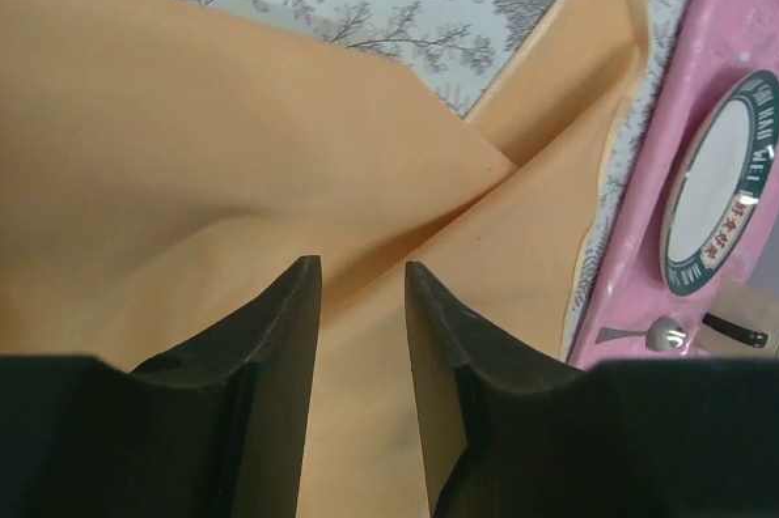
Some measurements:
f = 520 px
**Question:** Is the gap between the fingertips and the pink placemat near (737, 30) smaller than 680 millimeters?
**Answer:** yes

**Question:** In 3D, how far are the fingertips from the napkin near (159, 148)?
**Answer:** 78 millimeters

